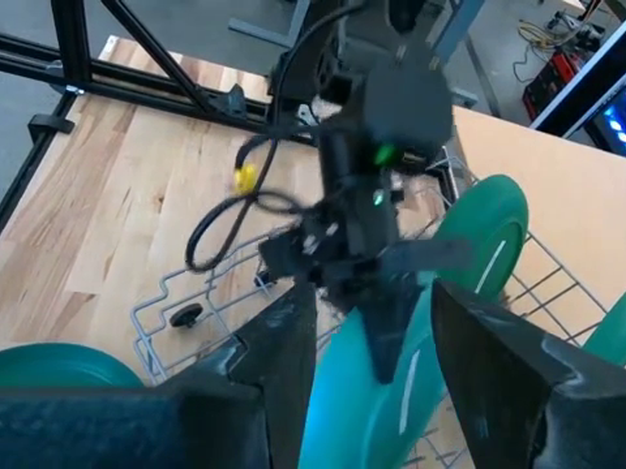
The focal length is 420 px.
[request] Is the spot at pixel (500, 435) or is the spot at pixel (347, 289) the farther one from the camera?
[reply] the spot at pixel (347, 289)
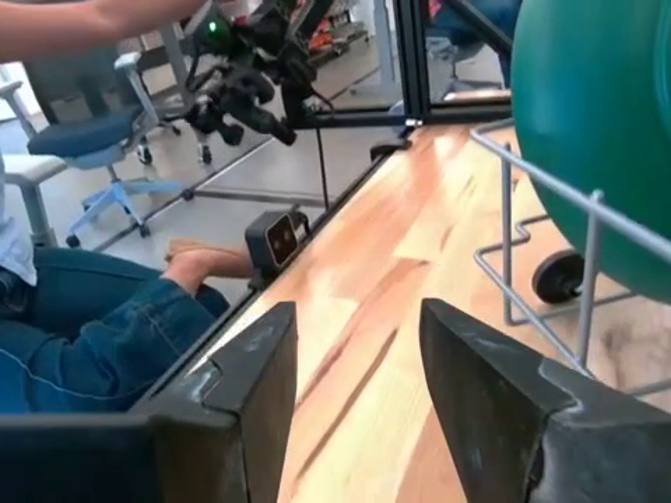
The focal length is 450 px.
[request] Is the spot at pixel (66, 313) or is the spot at pixel (253, 287) the farther one from the camera?
[reply] the spot at pixel (66, 313)
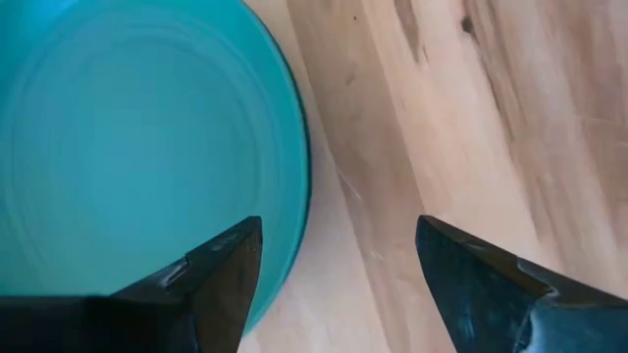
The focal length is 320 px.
[request] Is the spot at pixel (39, 37) or is the spot at pixel (531, 195) the farther one from the camera?
[reply] the spot at pixel (39, 37)
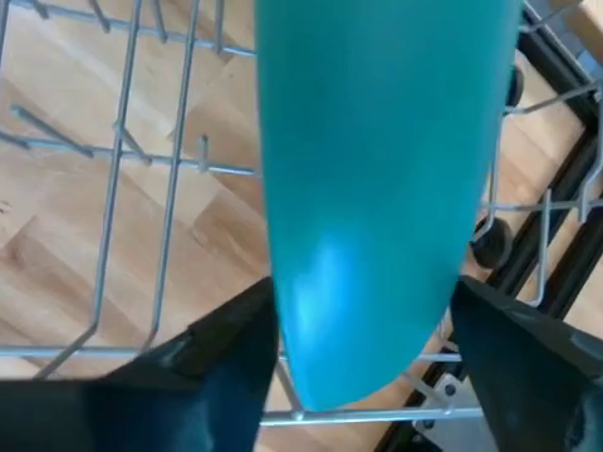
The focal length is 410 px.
[request] Is the spot at pixel (526, 275) or is the spot at pixel (583, 402) the farther one from the camera?
[reply] the spot at pixel (526, 275)
